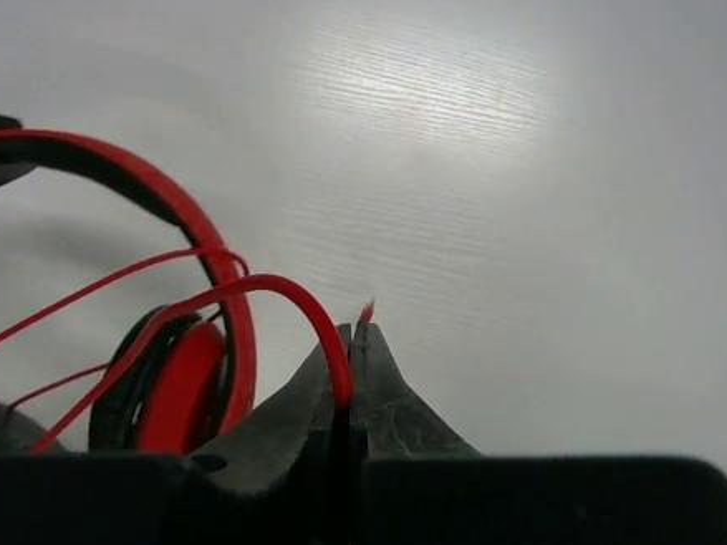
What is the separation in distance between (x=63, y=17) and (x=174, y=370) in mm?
272

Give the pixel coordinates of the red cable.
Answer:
(293, 289)

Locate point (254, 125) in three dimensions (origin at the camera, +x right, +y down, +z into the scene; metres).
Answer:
(-0.072, -0.098, 0.434)

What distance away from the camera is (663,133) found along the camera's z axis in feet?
1.526

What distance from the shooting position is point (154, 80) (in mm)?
426

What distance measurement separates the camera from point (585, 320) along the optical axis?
0.463 meters

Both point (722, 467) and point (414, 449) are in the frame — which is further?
point (722, 467)

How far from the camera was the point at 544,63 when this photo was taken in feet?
1.488

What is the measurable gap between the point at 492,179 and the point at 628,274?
12.1cm

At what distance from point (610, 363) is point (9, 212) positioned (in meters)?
0.419

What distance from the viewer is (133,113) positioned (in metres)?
0.426

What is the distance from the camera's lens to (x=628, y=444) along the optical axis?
0.470 metres

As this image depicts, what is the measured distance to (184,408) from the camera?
0.915ft

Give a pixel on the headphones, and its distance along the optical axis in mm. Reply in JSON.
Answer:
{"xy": [176, 350], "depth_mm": 285}

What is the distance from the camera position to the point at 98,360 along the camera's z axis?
16.90 inches

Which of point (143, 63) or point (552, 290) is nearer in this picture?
point (143, 63)

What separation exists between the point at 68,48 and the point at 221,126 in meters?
0.108

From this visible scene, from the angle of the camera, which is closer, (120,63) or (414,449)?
(414,449)

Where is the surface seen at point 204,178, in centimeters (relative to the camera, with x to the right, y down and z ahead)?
(-10.5, -6.2, 43.2)
